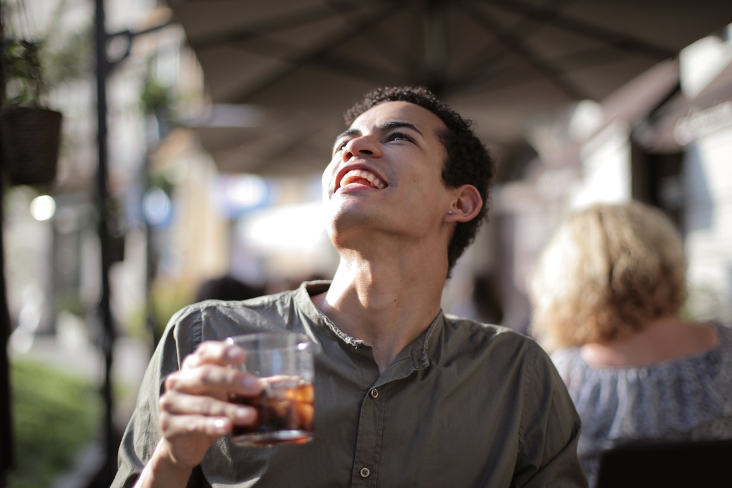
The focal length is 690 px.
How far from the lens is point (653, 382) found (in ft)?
8.08

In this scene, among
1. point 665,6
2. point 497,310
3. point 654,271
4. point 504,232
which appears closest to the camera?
point 654,271

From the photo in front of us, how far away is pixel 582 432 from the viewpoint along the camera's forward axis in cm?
250

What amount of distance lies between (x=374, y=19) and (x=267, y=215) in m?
14.5

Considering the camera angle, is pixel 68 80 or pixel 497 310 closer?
pixel 68 80

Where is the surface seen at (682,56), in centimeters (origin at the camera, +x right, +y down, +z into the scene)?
(277, -164, 604)

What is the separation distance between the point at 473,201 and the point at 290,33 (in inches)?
113

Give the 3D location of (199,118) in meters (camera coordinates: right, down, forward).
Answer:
(-1.57, -1.18, 6.52)

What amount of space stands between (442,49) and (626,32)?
3.99 ft

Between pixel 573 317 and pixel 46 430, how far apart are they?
13.8ft

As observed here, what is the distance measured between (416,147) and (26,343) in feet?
43.1

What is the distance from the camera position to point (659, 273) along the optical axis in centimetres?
264

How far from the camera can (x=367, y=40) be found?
5028 mm

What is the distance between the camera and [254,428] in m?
1.18

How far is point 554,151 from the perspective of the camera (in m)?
9.10

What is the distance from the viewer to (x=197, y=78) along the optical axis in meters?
19.0

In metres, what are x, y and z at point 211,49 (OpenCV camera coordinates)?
(-1.01, -1.27, 4.53)

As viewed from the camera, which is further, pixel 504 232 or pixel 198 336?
pixel 504 232

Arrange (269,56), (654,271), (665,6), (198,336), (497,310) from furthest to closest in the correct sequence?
(497,310) > (269,56) > (665,6) > (654,271) > (198,336)

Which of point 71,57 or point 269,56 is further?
point 269,56

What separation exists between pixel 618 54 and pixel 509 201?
4395mm

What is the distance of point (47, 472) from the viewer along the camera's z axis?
14.7ft

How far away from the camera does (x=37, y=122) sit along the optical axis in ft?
7.41
